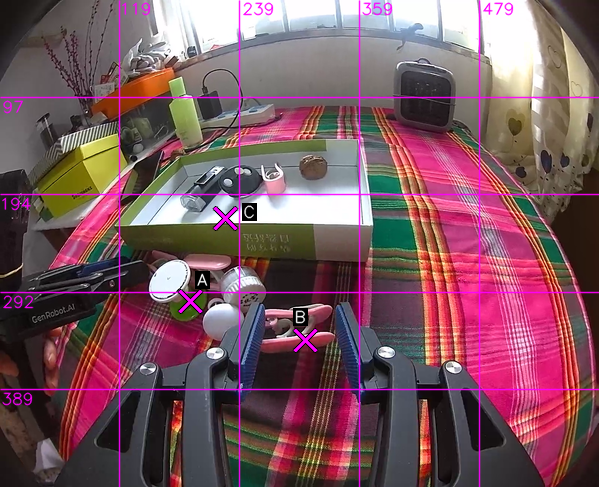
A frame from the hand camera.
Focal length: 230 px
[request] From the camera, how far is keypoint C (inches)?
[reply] roughly 9 in
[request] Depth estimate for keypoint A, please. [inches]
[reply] roughly 6 in
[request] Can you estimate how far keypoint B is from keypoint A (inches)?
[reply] roughly 4 in
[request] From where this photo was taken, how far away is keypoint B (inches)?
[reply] roughly 4 in
